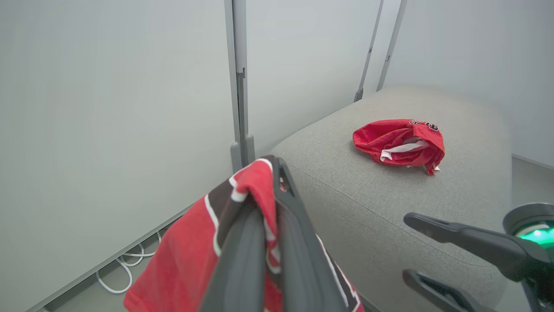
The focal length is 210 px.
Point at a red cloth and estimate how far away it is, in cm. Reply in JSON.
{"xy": [385, 134], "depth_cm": 47.2}
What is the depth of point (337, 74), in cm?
120.7
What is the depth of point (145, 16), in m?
0.44
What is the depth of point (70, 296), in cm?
55.0
